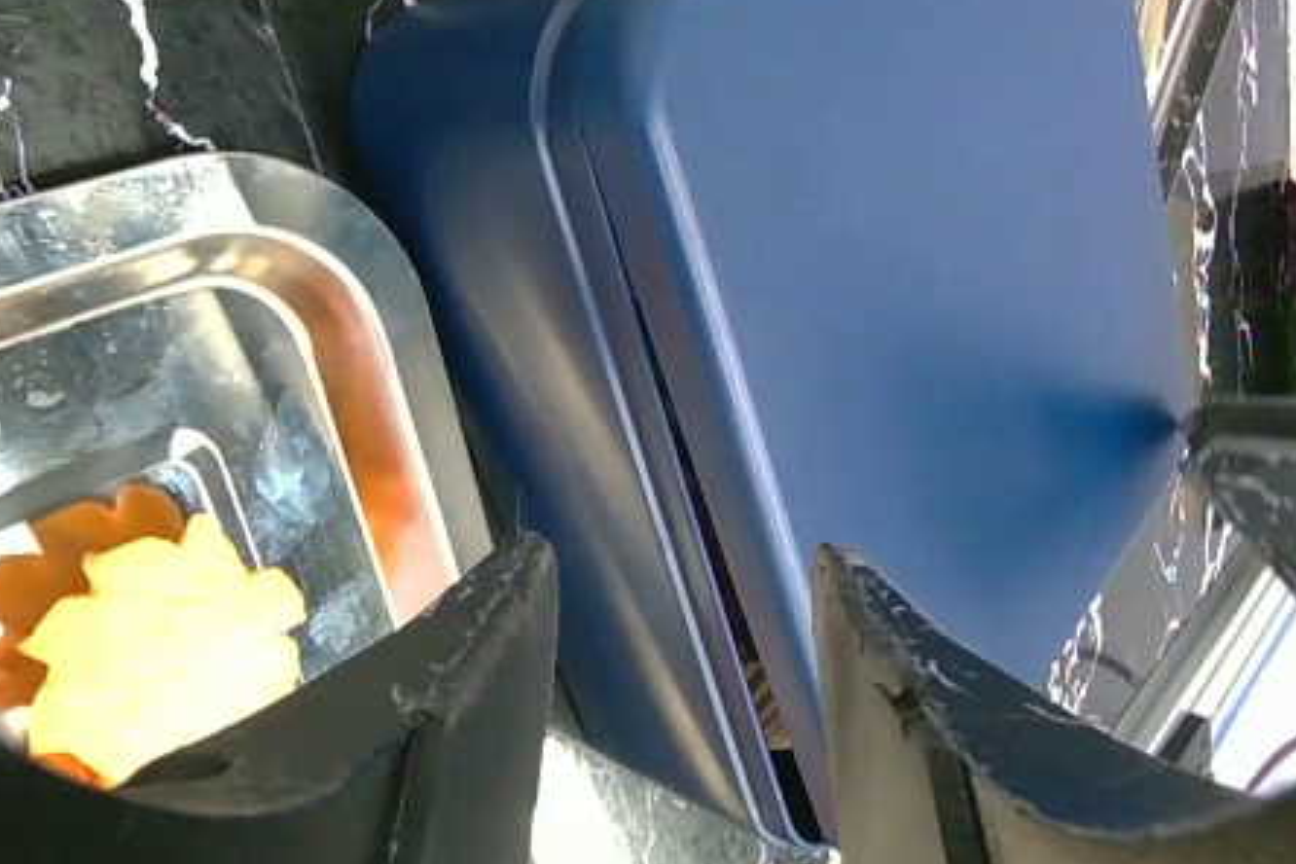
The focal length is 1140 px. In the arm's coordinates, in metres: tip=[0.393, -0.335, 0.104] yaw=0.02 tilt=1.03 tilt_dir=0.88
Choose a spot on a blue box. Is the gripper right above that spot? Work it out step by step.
Blue box: pixel (769, 197)
Spot straight below the gripper: (336, 462)
Error right in the image ≈ 0.036 m
Error up in the image ≈ 0.048 m
Image right, in the arm's axes = (cos(yaw), sin(yaw)) = (cos(0.02), sin(0.02)) = (1.000, 0.020)
Image up, in the arm's axes = (-sin(yaw), cos(yaw)) = (-0.020, 1.000)
Move = error right × image right + error up × image up = 0.036 × (1.000, 0.020) + 0.048 × (-0.020, 1.000) = (0.035, 0.049) m
Target = tip + move = (0.393, -0.335) + (0.035, 0.049) = (0.428, -0.286) m
Distance to move = √(0.035² + 0.049²) = 0.060 m
Lined up (within 0.02 m)? 0.060 ≥ 0.02, so no
